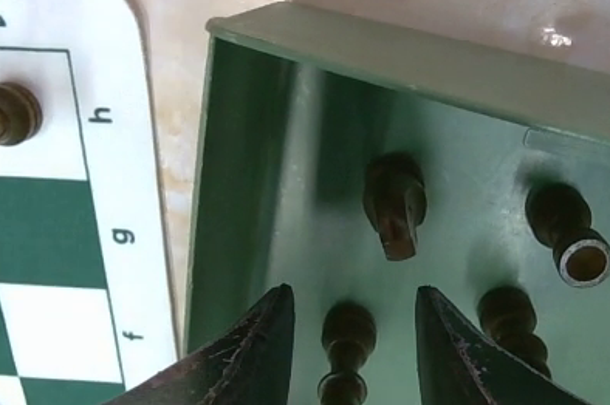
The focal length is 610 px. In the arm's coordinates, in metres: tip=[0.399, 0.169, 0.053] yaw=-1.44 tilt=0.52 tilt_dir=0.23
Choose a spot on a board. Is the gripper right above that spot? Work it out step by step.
Board: at (48, 224)
Spot straight below the gripper: (362, 245)
Offset right in the picture: about -0.095 m
Offset up in the picture: about 0.003 m
Picture right, in the arm's axes = (cos(yaw), sin(yaw)) = (cos(-1.44), sin(-1.44)) = (0.130, -0.991)
Picture up, in the arm's axes = (-sin(yaw), cos(yaw)) = (0.991, 0.130)
Move = offset right * picture right + offset up * picture up = -0.095 * (0.130, -0.991) + 0.003 * (0.991, 0.130) = (-0.009, 0.095) m
Goal = tip + move = (0.399, 0.169) + (-0.009, 0.095) = (0.390, 0.264) m
Length of the move = sqrt((-0.009)^2 + 0.095^2) = 0.095 m
Lined up (within 0.02 m)? 0.095 >= 0.02, so no
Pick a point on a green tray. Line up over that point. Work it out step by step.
Green tray: at (316, 93)
Spot straight below the gripper: (362, 245)
Offset right in the picture: about -0.013 m
Offset up in the picture: about 0.045 m
Picture right, in the arm's axes = (cos(yaw), sin(yaw)) = (cos(-1.44), sin(-1.44)) = (0.130, -0.991)
Picture up, in the arm's axes = (-sin(yaw), cos(yaw)) = (0.991, 0.130)
Move = offset right * picture right + offset up * picture up = -0.013 * (0.130, -0.991) + 0.045 * (0.991, 0.130) = (0.043, 0.019) m
Goal = tip + move = (0.399, 0.169) + (0.043, 0.019) = (0.442, 0.188) m
Length of the move = sqrt(0.043^2 + 0.019^2) = 0.047 m
Already lined up (within 0.02 m)? 0.047 >= 0.02, so no
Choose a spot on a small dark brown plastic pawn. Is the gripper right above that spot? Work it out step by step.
Small dark brown plastic pawn: at (347, 330)
Spot straight below the gripper: (362, 245)
Offset right in the picture: about -0.004 m
Offset up in the picture: about -0.024 m
Picture right, in the arm's axes = (cos(yaw), sin(yaw)) = (cos(-1.44), sin(-1.44)) = (0.130, -0.991)
Picture up, in the arm's axes = (-sin(yaw), cos(yaw)) = (0.991, 0.130)
Move = offset right * picture right + offset up * picture up = -0.004 * (0.130, -0.991) + (-0.024) * (0.991, 0.130) = (-0.024, 0.001) m
Goal = tip + move = (0.399, 0.169) + (-0.024, 0.001) = (0.375, 0.170) m
Length of the move = sqrt((-0.024)^2 + 0.001^2) = 0.024 m
Lined up (within 0.02 m)? 0.024 >= 0.02, so no
